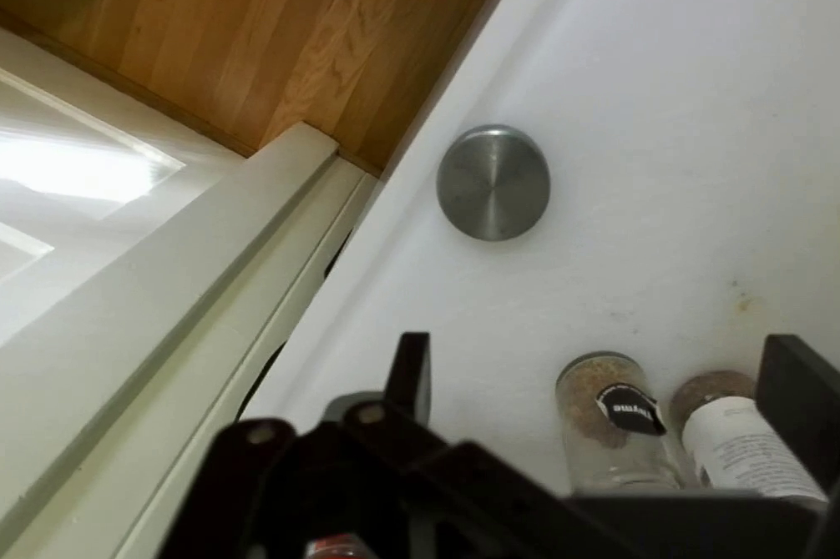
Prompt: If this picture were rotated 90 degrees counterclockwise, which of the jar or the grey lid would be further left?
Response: The grey lid.

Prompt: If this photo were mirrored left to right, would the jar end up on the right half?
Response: No.

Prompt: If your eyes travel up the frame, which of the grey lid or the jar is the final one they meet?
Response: The grey lid.

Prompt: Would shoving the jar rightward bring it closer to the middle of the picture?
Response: No.

